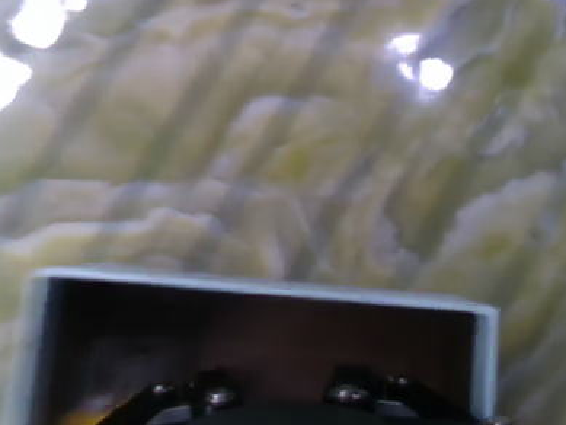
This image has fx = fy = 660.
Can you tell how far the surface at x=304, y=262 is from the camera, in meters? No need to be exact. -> 0.28 meters
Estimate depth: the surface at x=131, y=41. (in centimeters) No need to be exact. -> 29 centimeters
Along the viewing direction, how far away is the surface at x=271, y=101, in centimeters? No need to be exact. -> 29 centimeters
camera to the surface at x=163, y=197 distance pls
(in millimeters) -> 284 millimeters
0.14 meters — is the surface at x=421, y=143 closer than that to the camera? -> no
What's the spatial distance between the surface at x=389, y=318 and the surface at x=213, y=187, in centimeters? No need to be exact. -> 9 centimeters
